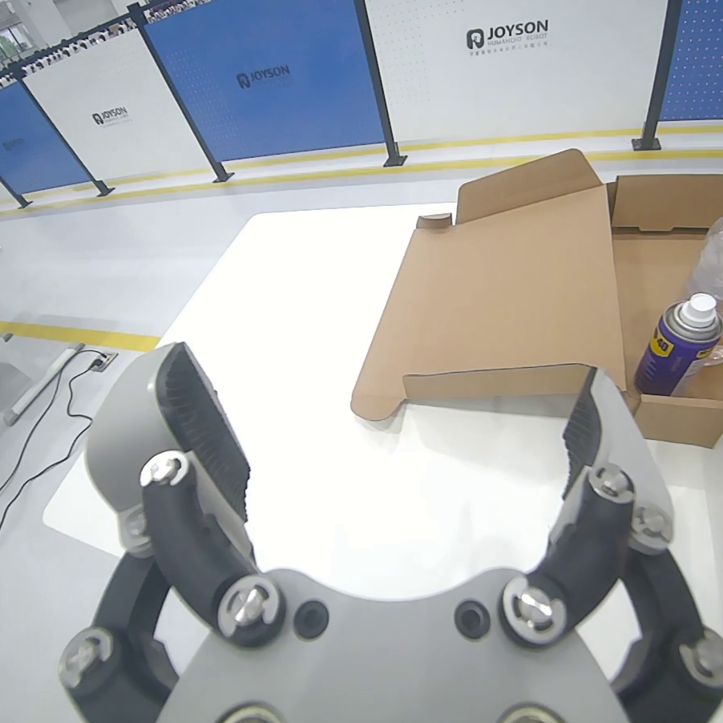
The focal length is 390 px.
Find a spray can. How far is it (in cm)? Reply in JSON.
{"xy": [689, 327], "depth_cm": 28.5}
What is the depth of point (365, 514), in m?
0.354
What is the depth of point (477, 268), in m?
0.481
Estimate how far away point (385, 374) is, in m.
0.435
